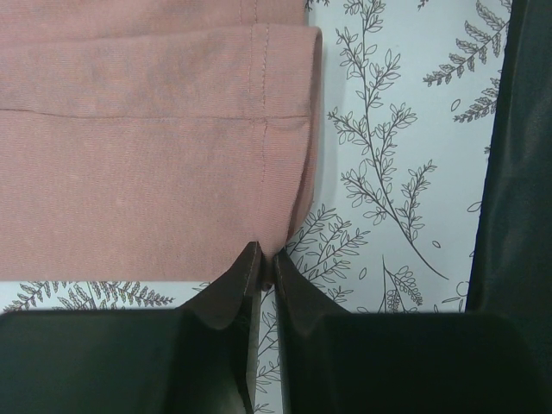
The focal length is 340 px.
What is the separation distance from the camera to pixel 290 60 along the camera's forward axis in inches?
5.33

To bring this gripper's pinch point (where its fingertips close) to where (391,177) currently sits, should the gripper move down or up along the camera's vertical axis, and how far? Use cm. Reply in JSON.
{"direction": "up", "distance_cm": 3.2}

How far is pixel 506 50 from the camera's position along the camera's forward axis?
0.130 metres

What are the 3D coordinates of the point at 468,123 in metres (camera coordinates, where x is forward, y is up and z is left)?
(0.136, 0.035, -0.081)

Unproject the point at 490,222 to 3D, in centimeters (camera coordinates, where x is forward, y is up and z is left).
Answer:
(14.1, -0.5, -9.3)

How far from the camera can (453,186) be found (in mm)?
140

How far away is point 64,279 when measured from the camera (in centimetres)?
16.6

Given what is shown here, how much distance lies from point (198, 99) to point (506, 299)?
15.9 centimetres

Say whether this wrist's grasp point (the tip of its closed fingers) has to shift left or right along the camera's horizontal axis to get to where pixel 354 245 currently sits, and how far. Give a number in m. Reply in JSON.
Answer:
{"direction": "right", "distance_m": 0.039}

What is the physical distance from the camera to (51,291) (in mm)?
169

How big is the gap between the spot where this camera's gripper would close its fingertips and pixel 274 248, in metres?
0.004

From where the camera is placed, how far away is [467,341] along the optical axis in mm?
32

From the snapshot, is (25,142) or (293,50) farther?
(25,142)

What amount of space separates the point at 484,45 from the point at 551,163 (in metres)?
0.055

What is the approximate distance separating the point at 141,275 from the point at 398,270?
0.118 m

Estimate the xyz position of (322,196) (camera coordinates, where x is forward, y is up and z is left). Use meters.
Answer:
(0.147, 0.006, -0.023)

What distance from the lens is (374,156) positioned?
0.142 m

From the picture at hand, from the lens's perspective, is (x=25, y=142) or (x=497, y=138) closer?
(x=497, y=138)

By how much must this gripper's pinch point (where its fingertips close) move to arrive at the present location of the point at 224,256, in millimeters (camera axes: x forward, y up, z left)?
(6, -3, 19)

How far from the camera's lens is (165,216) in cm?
15.4

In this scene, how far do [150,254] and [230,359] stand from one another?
106mm

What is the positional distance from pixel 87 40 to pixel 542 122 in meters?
0.192

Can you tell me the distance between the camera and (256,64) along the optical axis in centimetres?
13.8

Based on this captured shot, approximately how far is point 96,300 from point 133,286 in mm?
22
